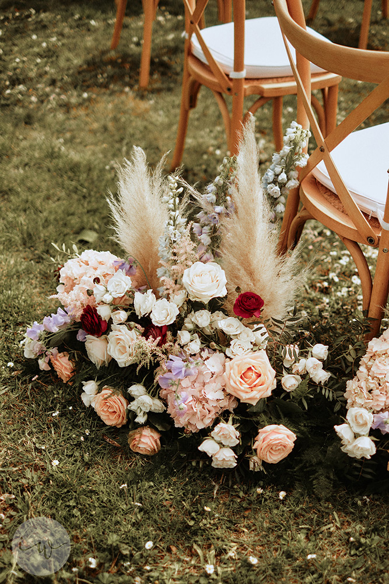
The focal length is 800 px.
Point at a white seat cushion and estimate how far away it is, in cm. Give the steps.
Pixel: (255, 48)
Edge pixels: (191, 41), (329, 41)
Span in the image = 329 - 191 = 138 px
True span ≈ 41.7 cm
Depth = focal length · true span / span in the image = 800 · 41.7 / 138 = 241.7 cm
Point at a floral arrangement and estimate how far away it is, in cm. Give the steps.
Pixel: (191, 320)
Edge pixels: (121, 169), (279, 461)
Span in the image = √((279 - 121)² + (461 - 169)²) = 332 px
True span ≈ 75.5 cm
Depth = focal length · true span / span in the image = 800 · 75.5 / 332 = 181.9 cm
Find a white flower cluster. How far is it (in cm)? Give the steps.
Pixel: (286, 166)
Edge pixels: (274, 212), (300, 126)
Span in the image = √((300 - 274)² + (212 - 126)²) = 90 px
True span ≈ 21.1 cm
Depth = focal length · true span / span in the image = 800 · 21.1 / 90 = 187.6 cm
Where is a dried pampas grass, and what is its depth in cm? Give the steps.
Pixel: (255, 240)
Edge pixels: (251, 116), (269, 317)
Span in the image = √((269 - 251)² + (317 - 116)²) = 202 px
True span ≈ 44.6 cm
Depth = focal length · true span / span in the image = 800 · 44.6 / 202 = 176.6 cm
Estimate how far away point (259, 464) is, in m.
1.76
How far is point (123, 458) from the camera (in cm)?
183.1
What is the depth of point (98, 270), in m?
1.99
